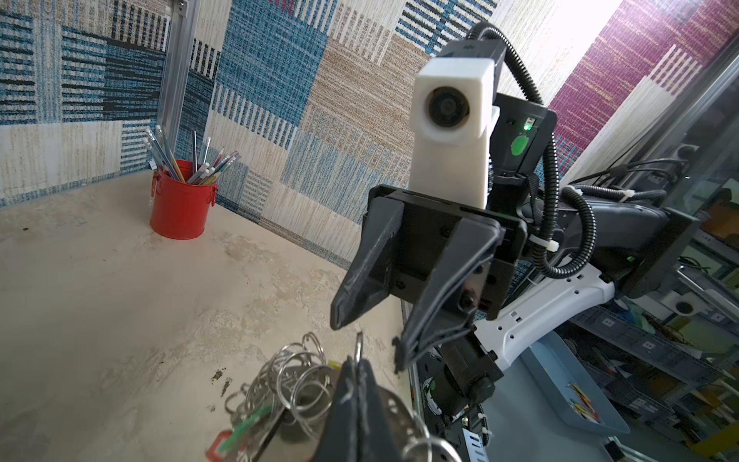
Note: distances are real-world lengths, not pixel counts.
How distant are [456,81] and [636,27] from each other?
682 mm

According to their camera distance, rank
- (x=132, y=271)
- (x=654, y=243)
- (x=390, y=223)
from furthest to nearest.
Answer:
(x=132, y=271)
(x=654, y=243)
(x=390, y=223)

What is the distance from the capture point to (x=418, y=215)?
165mm

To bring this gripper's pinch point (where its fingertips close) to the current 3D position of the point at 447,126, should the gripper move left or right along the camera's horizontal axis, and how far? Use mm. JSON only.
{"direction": "right", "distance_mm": 49}

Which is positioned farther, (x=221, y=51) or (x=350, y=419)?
(x=221, y=51)

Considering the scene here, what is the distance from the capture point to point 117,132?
0.55 m

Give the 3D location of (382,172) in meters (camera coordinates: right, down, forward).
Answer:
(0.067, -0.118, 0.644)

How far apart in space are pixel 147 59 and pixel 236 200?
1.100ft

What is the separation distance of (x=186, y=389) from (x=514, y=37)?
0.78 metres

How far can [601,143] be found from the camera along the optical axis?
574mm

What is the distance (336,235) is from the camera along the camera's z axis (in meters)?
0.72

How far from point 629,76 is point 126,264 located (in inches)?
38.77

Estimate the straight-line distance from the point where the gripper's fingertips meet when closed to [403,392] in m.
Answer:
0.44

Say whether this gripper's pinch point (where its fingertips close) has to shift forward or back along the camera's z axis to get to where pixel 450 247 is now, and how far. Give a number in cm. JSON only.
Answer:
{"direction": "forward", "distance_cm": 4.0}

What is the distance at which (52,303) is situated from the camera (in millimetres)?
321

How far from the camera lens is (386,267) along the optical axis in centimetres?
16.9

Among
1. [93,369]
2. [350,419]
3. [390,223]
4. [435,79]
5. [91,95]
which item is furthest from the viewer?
[91,95]

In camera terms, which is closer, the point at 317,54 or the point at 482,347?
the point at 482,347

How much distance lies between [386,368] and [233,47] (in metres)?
0.71

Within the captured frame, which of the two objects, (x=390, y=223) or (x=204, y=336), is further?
(x=204, y=336)

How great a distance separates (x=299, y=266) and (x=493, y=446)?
0.49 metres

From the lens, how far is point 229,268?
50.3 centimetres

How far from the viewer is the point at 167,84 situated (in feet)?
1.97

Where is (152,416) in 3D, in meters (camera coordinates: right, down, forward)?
(-0.219, 0.198, 0.281)

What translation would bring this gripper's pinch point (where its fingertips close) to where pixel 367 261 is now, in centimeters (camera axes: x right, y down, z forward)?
(0.7, -3.2, 4.0)

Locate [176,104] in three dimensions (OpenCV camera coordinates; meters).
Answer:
(-0.433, -0.269, 0.630)

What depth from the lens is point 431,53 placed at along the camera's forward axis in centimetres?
54.0
